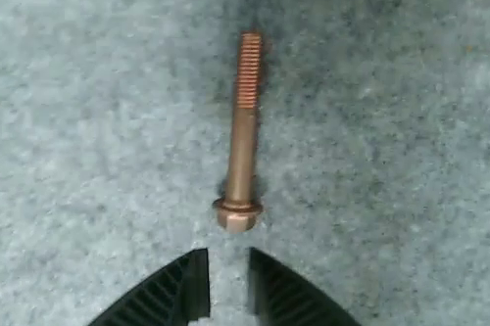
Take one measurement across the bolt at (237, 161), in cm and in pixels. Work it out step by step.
Real size ≈ 7.2 cm
Edges: (237, 231), (239, 44)
Apparent size = √((239 − 237)² + (231 − 44)²) = 187 px
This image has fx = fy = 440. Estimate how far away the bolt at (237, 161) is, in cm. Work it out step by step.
Depth = focal length × real size / apparent size = 440 × 7.2 / 187 = 16.9 cm
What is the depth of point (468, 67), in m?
0.171
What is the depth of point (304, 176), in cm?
18.5
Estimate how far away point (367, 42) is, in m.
0.168
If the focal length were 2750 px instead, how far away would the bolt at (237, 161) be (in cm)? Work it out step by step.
Depth = focal length × real size / apparent size = 2750 × 7.2 / 187 = 105.9 cm
